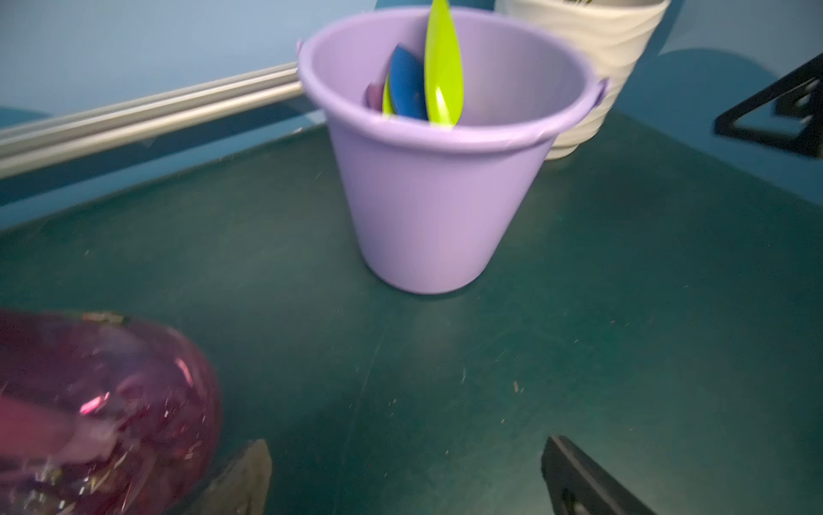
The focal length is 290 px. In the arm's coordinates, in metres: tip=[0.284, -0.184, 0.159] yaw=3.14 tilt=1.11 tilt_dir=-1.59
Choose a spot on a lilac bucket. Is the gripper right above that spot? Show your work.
Lilac bucket: at (435, 186)
Spot straight below the gripper: (399, 474)
Offset right in the picture ≈ 0.019 m
Offset up in the picture ≈ 0.131 m
Picture right, in the arm's axes = (cos(yaw), sin(yaw)) = (cos(3.14), sin(3.14)) = (-1.000, 0.002)
Picture up, in the arm's axes = (-sin(yaw), cos(yaw)) = (-0.002, -1.000)
Move = offset right × picture right + offset up × picture up = 0.019 × (-1.000, 0.002) + 0.131 × (-0.002, -1.000) = (-0.019, -0.131) m
Goal = tip + move = (0.284, -0.184) + (-0.019, -0.131) = (0.265, -0.315) m
Distance to move = √((-0.019)² + (-0.131)²) = 0.132 m
Lined up (within 0.02 m)? 0.132 ≥ 0.02, so no
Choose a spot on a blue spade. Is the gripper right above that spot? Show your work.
Blue spade: at (407, 86)
Spot straight below the gripper: (399, 474)
Offset right in the picture ≈ 0.002 m
Offset up in the picture ≈ 0.263 m
Picture right, in the arm's axes = (cos(yaw), sin(yaw)) = (cos(3.14), sin(3.14)) = (-1.000, 0.002)
Picture up, in the arm's axes = (-sin(yaw), cos(yaw)) = (-0.002, -1.000)
Move = offset right × picture right + offset up × picture up = 0.002 × (-1.000, 0.002) + 0.263 × (-0.002, -1.000) = (-0.003, -0.263) m
Goal = tip + move = (0.284, -0.184) + (-0.003, -0.263) = (0.281, -0.447) m
Distance to move = √((-0.003)² + (-0.263)²) = 0.263 m
Lined up (within 0.02 m)? 0.263 ≥ 0.02, so no
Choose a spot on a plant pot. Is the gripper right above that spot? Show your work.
Plant pot: at (610, 27)
Spot straight below the gripper: (399, 474)
Offset right in the picture ≈ 0.215 m
Offset up in the picture ≈ 0.361 m
Picture right, in the arm's axes = (cos(yaw), sin(yaw)) = (cos(3.14), sin(3.14)) = (-1.000, 0.002)
Picture up, in the arm's axes = (-sin(yaw), cos(yaw)) = (-0.002, -1.000)
Move = offset right × picture right + offset up × picture up = 0.215 × (-1.000, 0.002) + 0.361 × (-0.002, -1.000) = (-0.216, -0.361) m
Goal = tip + move = (0.284, -0.184) + (-0.216, -0.361) = (0.068, -0.545) m
Distance to move = √((-0.216)² + (-0.361)²) = 0.421 m
Lined up (within 0.02 m)? 0.421 ≥ 0.02, so no
